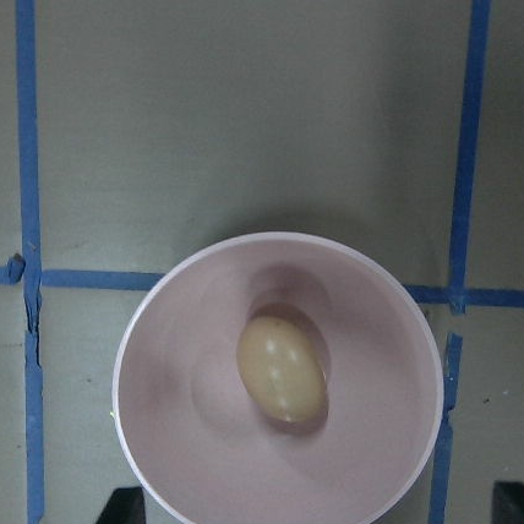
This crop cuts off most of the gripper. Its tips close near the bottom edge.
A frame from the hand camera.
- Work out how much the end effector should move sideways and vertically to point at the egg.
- 0.3 in left, 0.4 in up.
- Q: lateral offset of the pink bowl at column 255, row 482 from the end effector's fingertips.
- 0.8 in left.
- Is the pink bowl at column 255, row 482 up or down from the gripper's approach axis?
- Down.
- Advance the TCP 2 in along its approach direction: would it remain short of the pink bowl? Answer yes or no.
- Yes.
